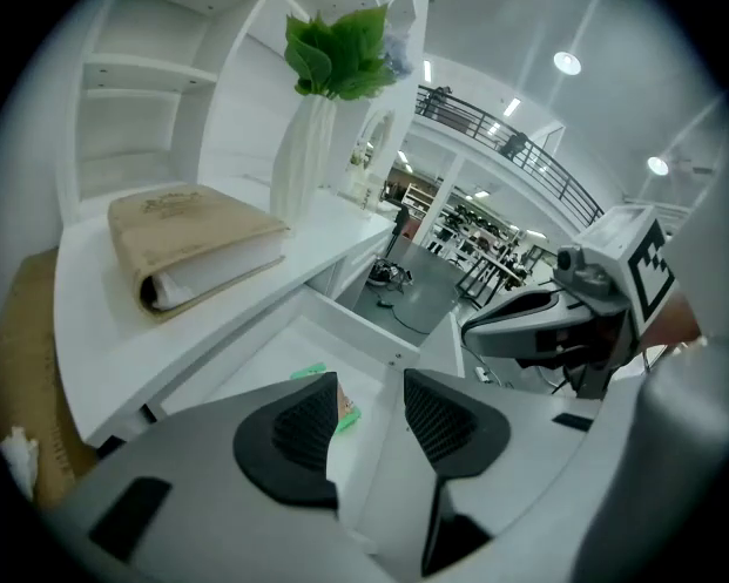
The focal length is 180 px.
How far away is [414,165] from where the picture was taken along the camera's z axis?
4095 mm

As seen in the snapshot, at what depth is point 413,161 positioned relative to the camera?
158.92 inches

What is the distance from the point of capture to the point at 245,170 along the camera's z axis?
1.811ft

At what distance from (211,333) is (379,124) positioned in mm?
2120

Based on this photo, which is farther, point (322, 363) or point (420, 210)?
point (420, 210)

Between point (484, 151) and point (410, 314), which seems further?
point (484, 151)

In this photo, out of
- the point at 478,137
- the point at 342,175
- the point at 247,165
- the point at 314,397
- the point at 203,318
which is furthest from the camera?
the point at 478,137

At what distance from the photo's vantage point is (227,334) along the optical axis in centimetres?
12.7

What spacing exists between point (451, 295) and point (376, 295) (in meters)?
1.631

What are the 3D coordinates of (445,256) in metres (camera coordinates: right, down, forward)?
(2.181, -0.948, 4.478)

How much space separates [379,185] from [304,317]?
1.660ft

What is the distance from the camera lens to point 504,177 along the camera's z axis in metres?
3.239

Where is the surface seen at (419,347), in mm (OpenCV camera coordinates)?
(123, 127, 377)

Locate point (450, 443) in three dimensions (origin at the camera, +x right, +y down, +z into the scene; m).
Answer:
(0.033, 0.059, 0.052)

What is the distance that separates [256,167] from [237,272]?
739 millimetres

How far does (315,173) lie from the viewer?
22.1 centimetres

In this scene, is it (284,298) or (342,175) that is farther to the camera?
(342,175)

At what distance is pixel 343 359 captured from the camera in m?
0.368

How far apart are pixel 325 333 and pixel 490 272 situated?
422.2 cm

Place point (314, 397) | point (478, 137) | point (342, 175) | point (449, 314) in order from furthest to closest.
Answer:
point (478, 137)
point (342, 175)
point (449, 314)
point (314, 397)

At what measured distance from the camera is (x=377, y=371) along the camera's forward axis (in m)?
0.375

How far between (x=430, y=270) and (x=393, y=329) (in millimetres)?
2139

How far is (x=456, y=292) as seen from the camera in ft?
9.531
